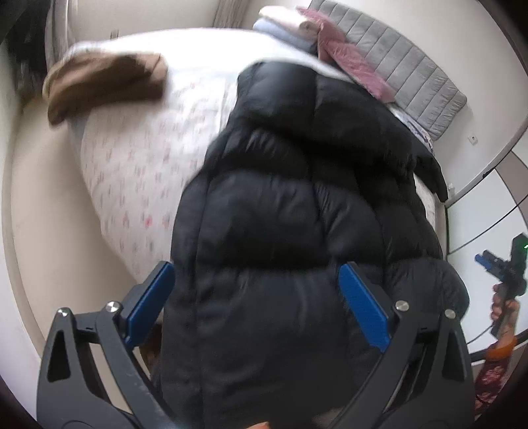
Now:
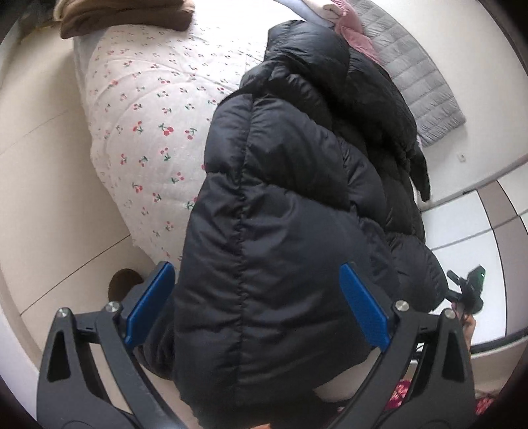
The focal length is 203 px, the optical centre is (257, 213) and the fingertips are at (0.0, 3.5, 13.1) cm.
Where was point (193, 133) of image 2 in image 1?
[169, 222]
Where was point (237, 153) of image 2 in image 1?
[191, 247]
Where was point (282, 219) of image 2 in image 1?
[226, 307]
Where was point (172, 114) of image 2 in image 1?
[150, 205]
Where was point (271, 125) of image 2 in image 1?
[220, 212]
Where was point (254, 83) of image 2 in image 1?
[209, 163]
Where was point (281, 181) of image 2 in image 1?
[236, 261]
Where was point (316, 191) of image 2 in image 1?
[281, 259]
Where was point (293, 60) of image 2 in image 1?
[251, 118]
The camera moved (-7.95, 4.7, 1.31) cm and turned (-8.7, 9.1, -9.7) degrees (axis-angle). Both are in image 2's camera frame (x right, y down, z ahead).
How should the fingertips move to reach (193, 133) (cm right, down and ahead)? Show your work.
In image 1: (169, 222)
Lens distortion: small
With the camera's turn undone = (169, 222) rotated by (8.7, -9.1, 9.7) degrees = (129, 171)
Disparity in x = 129 − 193 = -64 px
Pixels from centre = 129 − 257 = -128 px
Depth = (focal length × move right − pixels from centre × move ahead) ÷ disparity = (203 × (-7.95) − (-128) × 1.31) ÷ (-64) = (-1613.85 − (-167.68)) ÷ (-64) = -1446.17 ÷ (-64) = 22.6 cm
Right of the camera ≈ -7.8 cm
Down from the camera ≈ -9.7 cm
From the fingertips = (right, down, depth) − fingertips = (-7.8, -9.7, 22.6) − (0.0, 3.5, 13.1) = (-7.8, -13.2, 9.5) cm
Between the fingers? no
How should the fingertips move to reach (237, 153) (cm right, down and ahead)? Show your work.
In image 1: (191, 247)
Lens distortion: small
With the camera's turn undone = (191, 247) rotated by (8.7, -9.1, 9.7) degrees = (152, 202)
Disparity in x = 152 − 237 = -85 px
Pixels from centre = 152 − 257 = -105 px
Depth = (focal length × move right − pixels from centre × move ahead) ÷ disparity = (203 × (-7.95) − (-105) × 1.31) ÷ (-85) = (-1613.85 − (-137.55)) ÷ (-85) = -1476.3 ÷ (-85) = 17.4 cm
Right of the camera ≈ -1.8 cm
Down from the camera ≈ -5.3 cm
From the fingertips = (right, down, depth) − fingertips = (-1.8, -5.3, 17.4) − (0.0, 3.5, 13.1) = (-1.8, -8.8, 4.3) cm
Between the fingers? no
